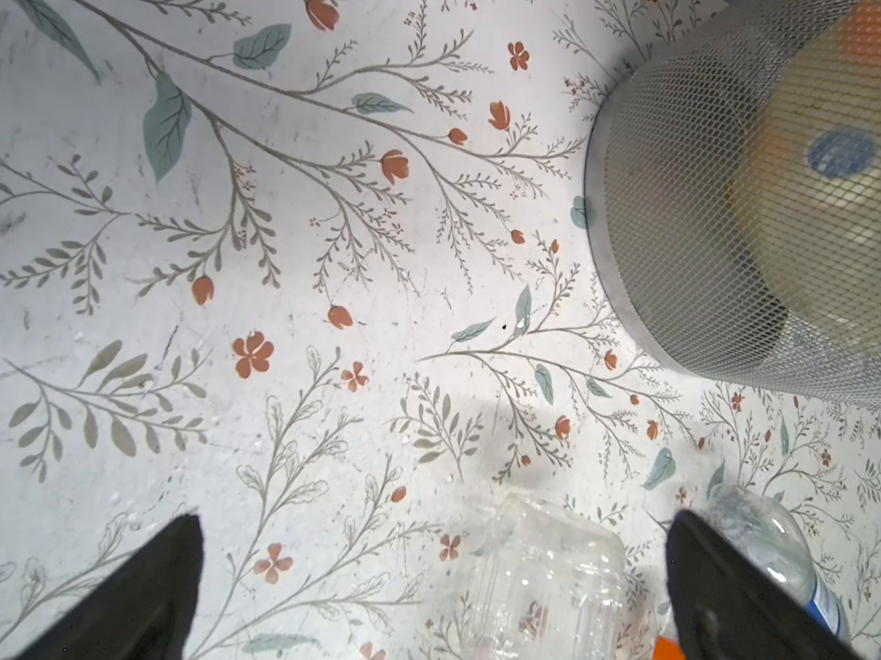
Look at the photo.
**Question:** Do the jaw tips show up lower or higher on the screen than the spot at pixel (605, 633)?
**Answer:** higher

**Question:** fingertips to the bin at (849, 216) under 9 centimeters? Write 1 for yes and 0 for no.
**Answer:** 0

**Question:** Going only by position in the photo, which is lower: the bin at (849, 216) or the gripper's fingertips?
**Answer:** the gripper's fingertips

